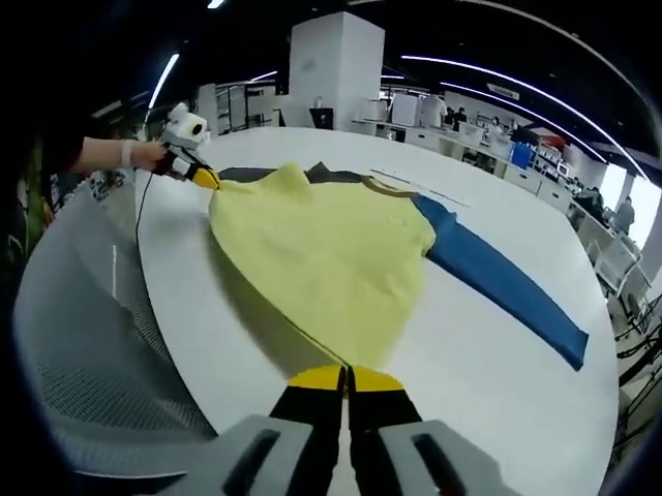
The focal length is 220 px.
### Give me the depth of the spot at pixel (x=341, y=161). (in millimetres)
587 millimetres

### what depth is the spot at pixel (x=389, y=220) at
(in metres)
0.339 metres

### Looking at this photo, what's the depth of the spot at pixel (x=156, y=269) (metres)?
0.245 metres

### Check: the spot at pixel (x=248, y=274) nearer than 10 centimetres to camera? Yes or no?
no

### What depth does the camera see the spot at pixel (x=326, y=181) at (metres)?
0.457 metres

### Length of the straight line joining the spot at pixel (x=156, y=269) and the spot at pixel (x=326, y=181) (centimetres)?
37.9 centimetres

